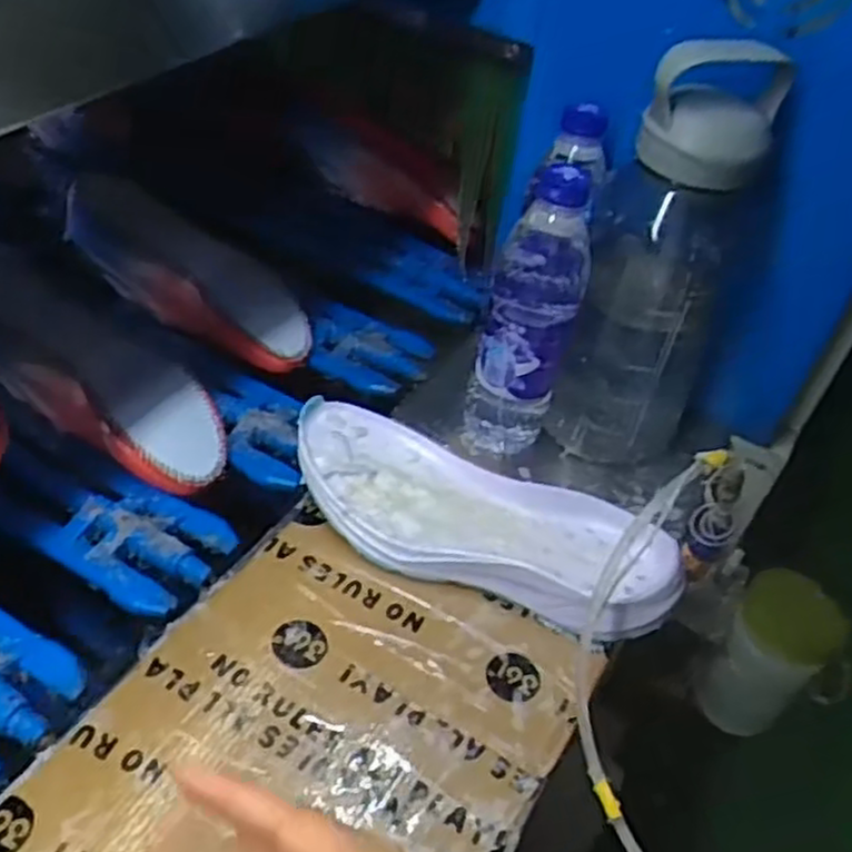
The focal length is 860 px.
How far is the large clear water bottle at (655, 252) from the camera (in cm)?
59.6
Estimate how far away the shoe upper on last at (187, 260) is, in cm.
78.3
